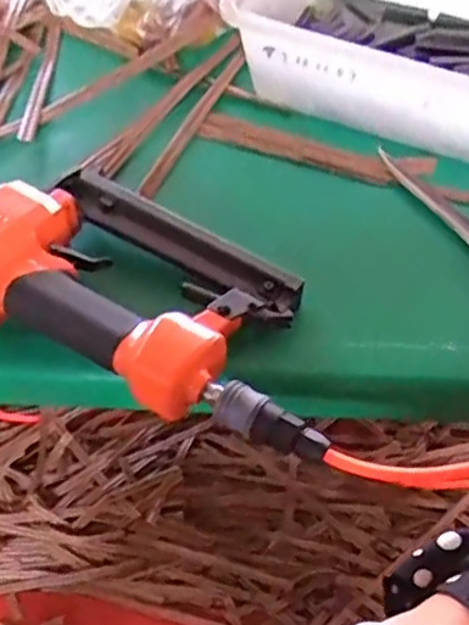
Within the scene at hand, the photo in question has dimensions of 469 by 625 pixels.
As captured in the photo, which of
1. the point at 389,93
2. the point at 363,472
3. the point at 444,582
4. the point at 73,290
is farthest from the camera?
the point at 389,93

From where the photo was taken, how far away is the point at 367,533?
89.0 cm

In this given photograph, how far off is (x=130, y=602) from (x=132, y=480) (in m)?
0.154

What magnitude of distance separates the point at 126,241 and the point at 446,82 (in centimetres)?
25.0

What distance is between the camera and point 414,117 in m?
0.579

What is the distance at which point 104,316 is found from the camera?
464 millimetres

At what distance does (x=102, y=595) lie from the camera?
2.751 feet

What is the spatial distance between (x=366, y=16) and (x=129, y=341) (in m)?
0.426

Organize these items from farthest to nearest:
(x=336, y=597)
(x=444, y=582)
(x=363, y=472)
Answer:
(x=336, y=597), (x=363, y=472), (x=444, y=582)

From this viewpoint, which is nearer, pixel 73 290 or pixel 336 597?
pixel 73 290

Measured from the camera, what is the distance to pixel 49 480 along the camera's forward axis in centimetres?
91.6

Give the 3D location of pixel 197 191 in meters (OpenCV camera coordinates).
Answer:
(-0.027, -0.090, 0.609)

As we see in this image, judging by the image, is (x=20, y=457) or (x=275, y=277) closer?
(x=275, y=277)

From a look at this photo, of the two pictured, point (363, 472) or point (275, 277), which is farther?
point (275, 277)

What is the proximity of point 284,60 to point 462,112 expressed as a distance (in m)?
0.143

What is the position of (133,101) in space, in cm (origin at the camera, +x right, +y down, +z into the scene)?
(-8.0, -16.6, 65.2)

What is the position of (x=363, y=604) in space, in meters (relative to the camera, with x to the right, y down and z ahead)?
(0.155, 0.351, 0.811)

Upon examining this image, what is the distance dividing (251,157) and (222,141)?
0.030 metres

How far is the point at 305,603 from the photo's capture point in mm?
830

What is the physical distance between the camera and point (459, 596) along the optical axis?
9.13 inches

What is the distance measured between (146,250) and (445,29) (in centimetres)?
34.9

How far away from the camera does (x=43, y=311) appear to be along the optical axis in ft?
1.539

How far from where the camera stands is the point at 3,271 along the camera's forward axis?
18.75 inches
